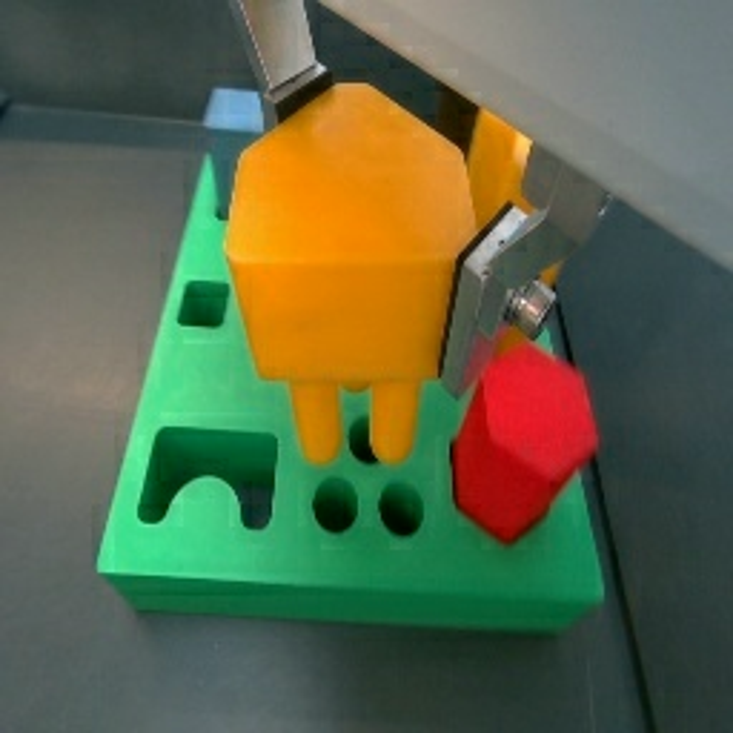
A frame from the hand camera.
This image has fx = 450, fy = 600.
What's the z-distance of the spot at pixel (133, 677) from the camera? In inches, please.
8.6
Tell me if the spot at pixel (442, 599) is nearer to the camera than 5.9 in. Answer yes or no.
no
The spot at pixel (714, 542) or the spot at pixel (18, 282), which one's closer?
spot at pixel (714, 542)
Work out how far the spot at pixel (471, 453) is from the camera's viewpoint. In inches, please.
7.9
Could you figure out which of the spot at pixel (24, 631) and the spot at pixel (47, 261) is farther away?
spot at pixel (47, 261)
